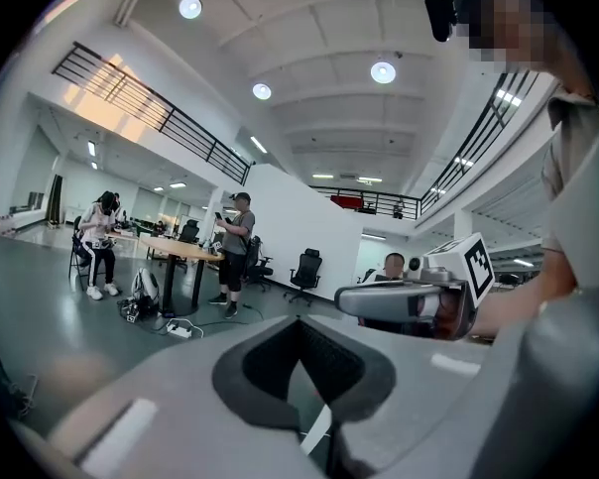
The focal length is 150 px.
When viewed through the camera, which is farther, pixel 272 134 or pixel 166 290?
pixel 272 134

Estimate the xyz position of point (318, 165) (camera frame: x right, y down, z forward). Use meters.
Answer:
(1.039, -3.980, 7.515)

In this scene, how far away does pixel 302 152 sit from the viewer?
22.516 ft

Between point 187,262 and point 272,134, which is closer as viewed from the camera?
point 187,262

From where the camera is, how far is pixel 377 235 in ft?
17.552

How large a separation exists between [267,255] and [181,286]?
2239 mm

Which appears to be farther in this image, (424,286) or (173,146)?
(173,146)

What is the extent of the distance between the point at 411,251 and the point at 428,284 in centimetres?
648.2

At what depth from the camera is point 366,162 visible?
628.4 centimetres

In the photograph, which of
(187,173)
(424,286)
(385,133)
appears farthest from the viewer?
(385,133)

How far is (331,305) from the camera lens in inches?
125.25

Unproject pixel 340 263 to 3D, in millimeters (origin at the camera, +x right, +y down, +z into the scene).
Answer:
(978, 565, 3467)

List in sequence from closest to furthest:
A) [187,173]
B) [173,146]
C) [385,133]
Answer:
[173,146] → [187,173] → [385,133]

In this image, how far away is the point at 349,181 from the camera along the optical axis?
789.4cm

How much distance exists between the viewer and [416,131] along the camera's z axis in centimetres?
382.0

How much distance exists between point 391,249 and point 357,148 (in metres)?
4.454

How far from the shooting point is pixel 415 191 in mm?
5338

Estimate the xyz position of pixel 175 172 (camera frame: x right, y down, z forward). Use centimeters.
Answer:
(-348.7, -192.0, 328.3)

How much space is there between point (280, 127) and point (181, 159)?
4514mm

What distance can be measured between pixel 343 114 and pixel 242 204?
5219mm

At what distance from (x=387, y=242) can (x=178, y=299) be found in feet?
20.885

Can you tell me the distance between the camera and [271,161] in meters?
6.553

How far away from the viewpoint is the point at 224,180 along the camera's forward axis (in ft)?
13.603
